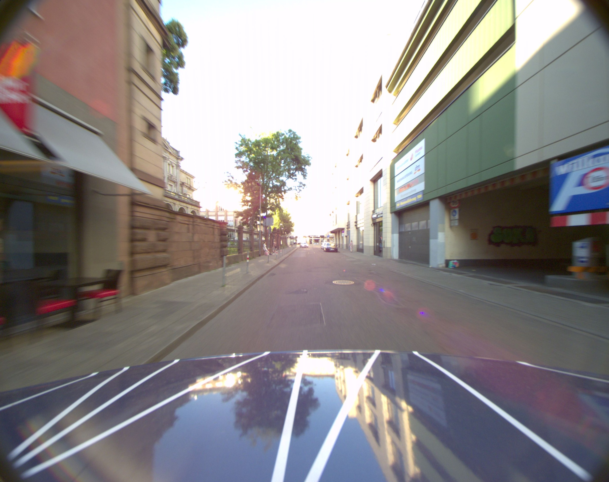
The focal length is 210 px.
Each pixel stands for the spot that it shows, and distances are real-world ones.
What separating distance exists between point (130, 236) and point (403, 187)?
16328 mm

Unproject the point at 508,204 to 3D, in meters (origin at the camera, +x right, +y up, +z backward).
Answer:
(11.47, 2.18, -12.07)

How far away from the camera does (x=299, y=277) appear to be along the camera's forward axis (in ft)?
33.6

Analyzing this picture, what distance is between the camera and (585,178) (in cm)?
559

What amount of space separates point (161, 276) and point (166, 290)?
466 mm

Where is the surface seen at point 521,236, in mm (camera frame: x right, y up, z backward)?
(12210, 369, -12095)

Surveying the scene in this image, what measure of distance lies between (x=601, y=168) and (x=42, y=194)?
39.4 ft

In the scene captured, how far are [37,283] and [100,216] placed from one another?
1.69 m

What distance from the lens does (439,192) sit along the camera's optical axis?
38.3 feet

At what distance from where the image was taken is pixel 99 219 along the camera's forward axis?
461 cm

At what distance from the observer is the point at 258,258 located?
19.2 m

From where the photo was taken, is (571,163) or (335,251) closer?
(571,163)

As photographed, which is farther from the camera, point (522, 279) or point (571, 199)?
point (522, 279)

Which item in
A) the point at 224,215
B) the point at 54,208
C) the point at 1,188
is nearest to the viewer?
the point at 1,188

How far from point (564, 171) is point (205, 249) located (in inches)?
498

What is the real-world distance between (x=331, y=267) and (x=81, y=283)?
1118 centimetres

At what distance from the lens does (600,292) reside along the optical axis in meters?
6.26

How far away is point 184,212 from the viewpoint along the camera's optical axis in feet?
119

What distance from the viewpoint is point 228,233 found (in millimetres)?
12910

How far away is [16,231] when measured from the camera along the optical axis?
14.6ft

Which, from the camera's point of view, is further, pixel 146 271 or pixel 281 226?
pixel 281 226

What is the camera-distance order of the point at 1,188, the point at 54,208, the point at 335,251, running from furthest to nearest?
the point at 335,251 > the point at 54,208 > the point at 1,188

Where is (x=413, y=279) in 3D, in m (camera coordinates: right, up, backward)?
(5.02, -1.65, -9.94)
